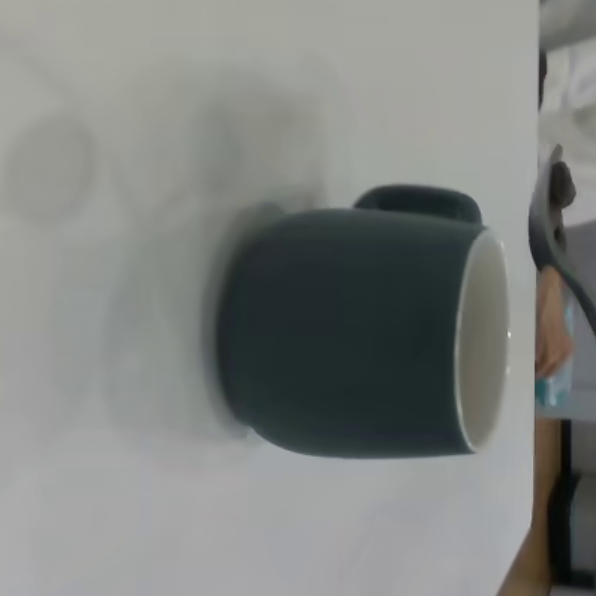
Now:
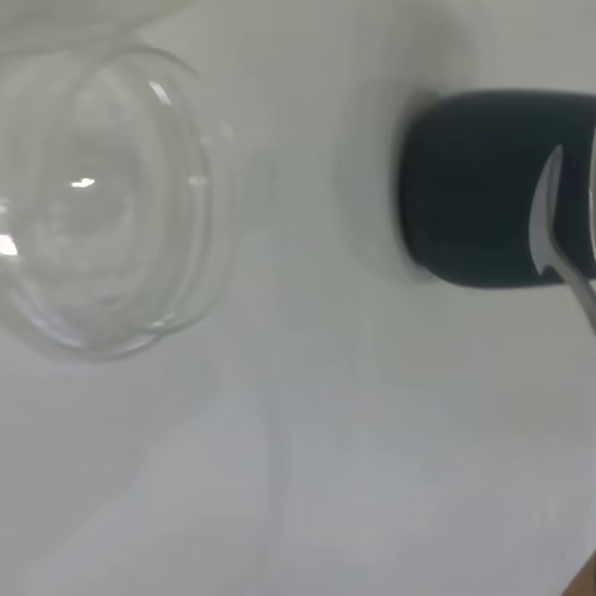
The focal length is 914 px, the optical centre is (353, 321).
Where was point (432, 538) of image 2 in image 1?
out of view
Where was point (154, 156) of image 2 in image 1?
out of view
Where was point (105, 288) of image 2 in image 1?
out of view
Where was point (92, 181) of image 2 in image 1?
out of view
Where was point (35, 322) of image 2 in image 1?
out of view
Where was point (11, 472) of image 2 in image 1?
out of view
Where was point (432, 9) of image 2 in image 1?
[255, 101]
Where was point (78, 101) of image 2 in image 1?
out of view
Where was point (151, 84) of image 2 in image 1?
out of view
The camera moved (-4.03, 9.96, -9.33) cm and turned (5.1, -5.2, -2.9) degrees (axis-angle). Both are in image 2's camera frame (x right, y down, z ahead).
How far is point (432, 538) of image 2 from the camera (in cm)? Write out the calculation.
In image 1: out of view, so can't triangulate
Estimated depth ~ 49.3 cm
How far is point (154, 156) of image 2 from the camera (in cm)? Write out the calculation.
In image 1: out of view, so can't triangulate
Estimated depth ~ 27.9 cm
